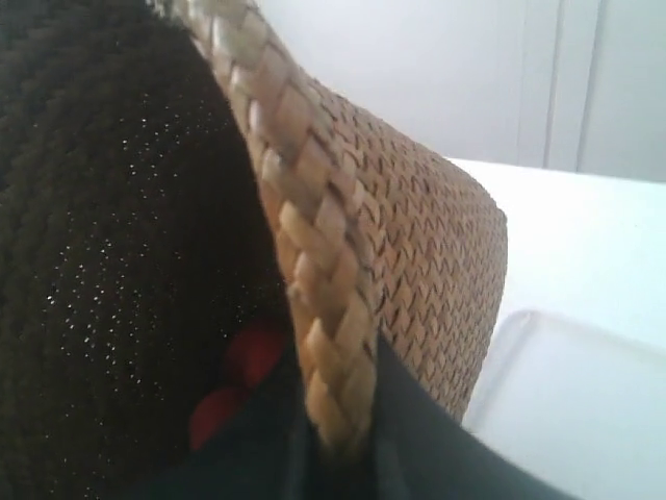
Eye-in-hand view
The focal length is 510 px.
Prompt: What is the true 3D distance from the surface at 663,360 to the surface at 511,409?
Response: ~13.5cm

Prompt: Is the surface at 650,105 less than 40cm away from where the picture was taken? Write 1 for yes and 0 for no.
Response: 0

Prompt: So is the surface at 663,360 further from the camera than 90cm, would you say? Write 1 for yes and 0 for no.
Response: 0

